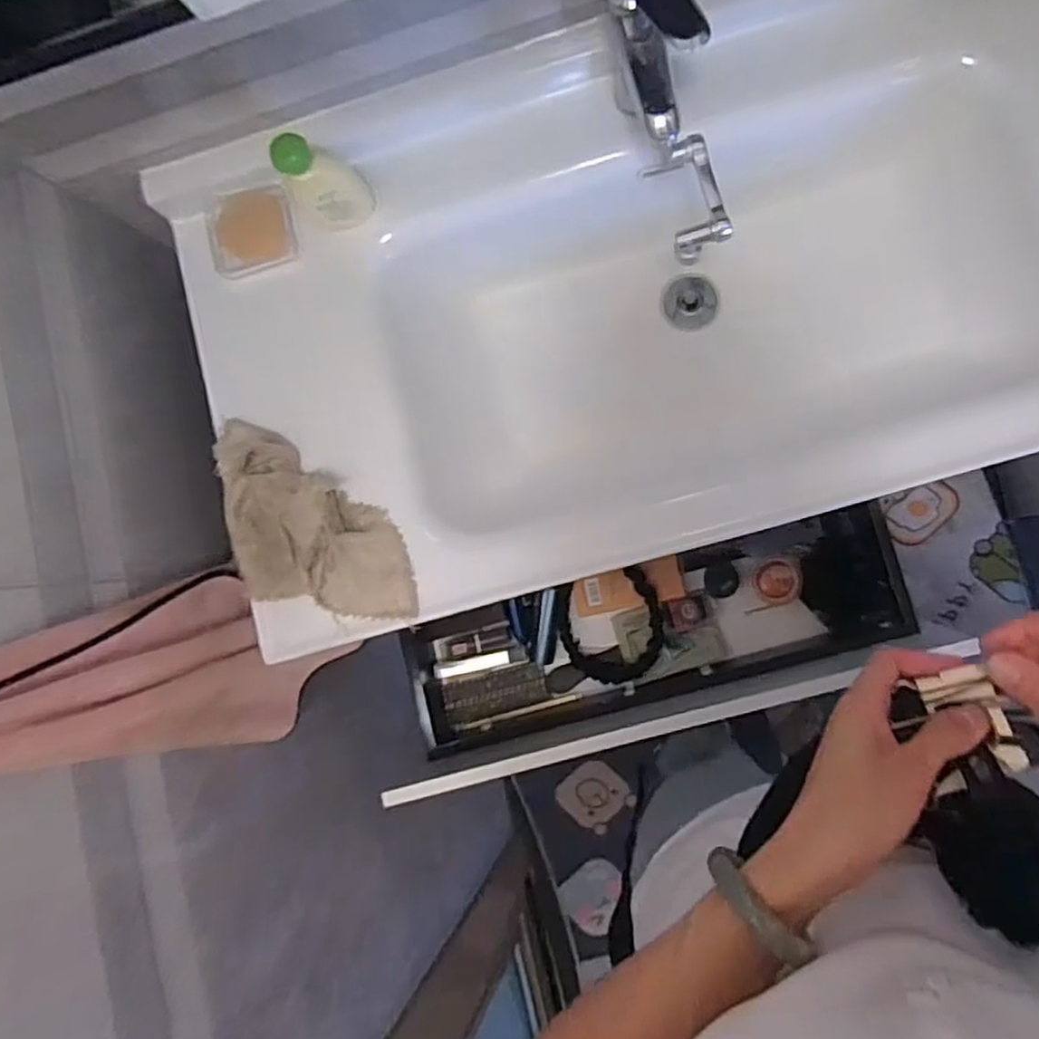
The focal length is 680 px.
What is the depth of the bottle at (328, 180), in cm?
63.6
